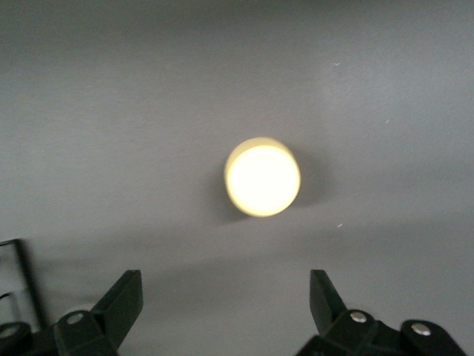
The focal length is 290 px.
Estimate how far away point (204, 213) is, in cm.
31.4
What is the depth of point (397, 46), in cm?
29.6
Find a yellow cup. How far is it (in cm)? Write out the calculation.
Position in the image: (263, 177)
Opposite edges: (227, 194), (295, 160)
Apparent size = sqrt((295 - 227)^2 + (194 - 160)^2) = 76 px
Physical size ≈ 6.2 cm
Distance = focal length * physical size / apparent size = 290 * 6.2 / 76 = 23.7 cm
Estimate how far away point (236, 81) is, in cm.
30.0
